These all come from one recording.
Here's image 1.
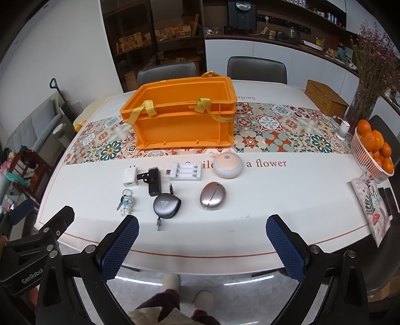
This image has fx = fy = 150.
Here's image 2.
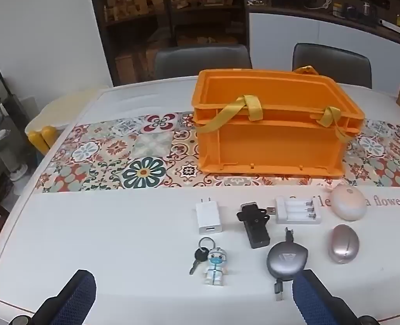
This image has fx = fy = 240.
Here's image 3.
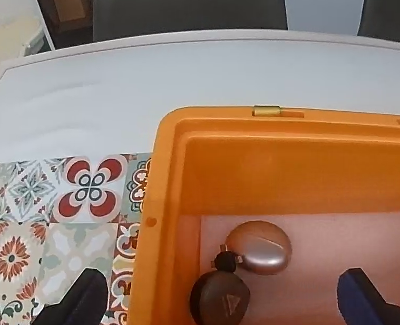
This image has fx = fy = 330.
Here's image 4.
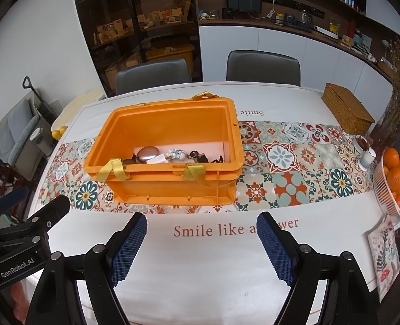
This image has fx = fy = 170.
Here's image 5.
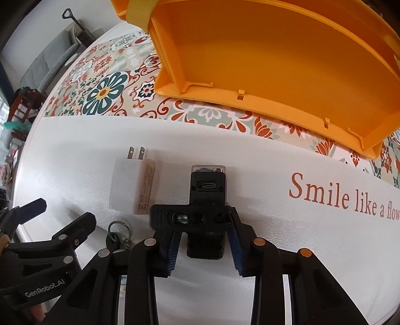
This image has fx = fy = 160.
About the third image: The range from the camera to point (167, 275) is 18.0 cm.
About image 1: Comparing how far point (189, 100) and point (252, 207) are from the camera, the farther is point (189, 100).
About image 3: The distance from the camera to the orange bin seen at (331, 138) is 23.6 cm.
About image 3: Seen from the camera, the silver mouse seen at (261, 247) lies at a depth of 28.3 cm.
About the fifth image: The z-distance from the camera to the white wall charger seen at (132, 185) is 12.1 cm.
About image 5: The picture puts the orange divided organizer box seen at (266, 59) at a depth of 9.5 cm.
